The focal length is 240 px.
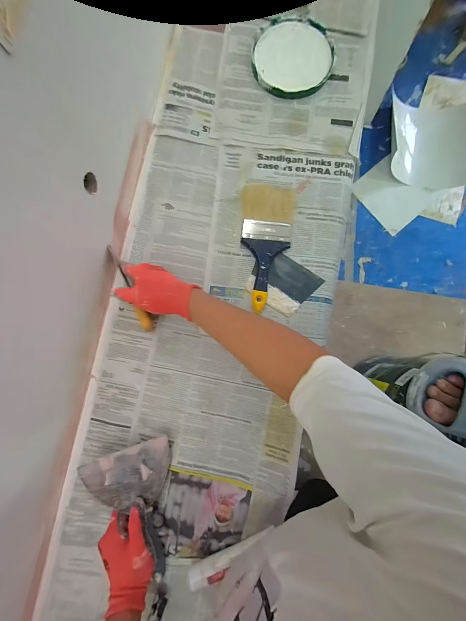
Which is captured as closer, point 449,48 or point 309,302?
point 309,302

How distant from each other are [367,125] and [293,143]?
4.436 feet

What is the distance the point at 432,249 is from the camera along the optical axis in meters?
1.392

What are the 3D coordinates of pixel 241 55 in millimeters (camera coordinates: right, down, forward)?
(18, -542, 507)

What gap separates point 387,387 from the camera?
1.629ft

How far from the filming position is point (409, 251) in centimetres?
139.1

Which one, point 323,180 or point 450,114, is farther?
point 450,114

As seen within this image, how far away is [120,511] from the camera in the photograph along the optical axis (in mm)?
412

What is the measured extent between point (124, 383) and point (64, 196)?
1.127 ft

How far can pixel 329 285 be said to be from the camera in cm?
47.8

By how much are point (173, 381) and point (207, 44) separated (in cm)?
71.5

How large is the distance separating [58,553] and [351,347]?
813 mm

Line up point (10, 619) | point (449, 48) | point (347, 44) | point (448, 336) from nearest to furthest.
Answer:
1. point (10, 619)
2. point (347, 44)
3. point (448, 336)
4. point (449, 48)

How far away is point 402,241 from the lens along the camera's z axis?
1395mm

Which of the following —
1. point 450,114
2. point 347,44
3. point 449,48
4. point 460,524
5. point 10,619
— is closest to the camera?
point 460,524

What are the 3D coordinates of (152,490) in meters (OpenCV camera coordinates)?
(-0.143, 0.319, 0.423)

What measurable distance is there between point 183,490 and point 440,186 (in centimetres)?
200.5

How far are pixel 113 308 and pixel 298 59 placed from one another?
0.648 m

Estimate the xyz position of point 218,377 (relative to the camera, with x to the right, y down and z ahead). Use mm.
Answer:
(-29, 132, 466)

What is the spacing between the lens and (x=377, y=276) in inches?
54.94

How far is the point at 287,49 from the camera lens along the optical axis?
19.89 inches

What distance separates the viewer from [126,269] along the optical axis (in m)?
0.433

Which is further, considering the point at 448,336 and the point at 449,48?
the point at 449,48
